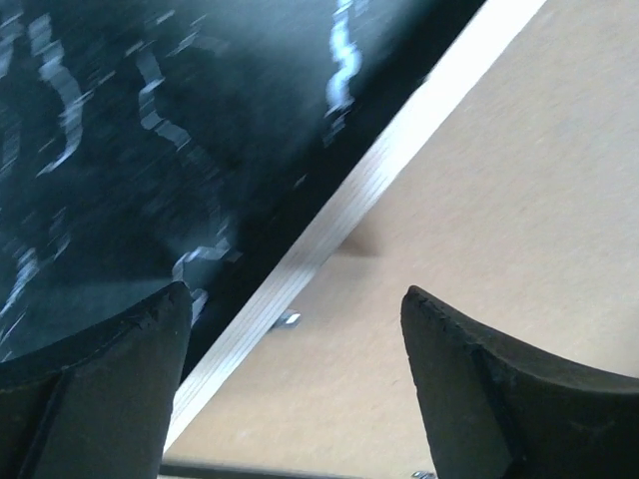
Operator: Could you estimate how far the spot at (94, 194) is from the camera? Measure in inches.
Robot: about 5.0 inches
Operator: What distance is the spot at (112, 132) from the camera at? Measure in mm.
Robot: about 119 millimeters
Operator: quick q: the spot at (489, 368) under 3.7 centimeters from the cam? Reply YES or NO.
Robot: NO
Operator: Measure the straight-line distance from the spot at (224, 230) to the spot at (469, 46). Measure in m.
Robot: about 0.096 meters
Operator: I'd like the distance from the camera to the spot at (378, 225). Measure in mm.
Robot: about 159 millimeters
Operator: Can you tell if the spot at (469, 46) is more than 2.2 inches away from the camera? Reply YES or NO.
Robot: YES
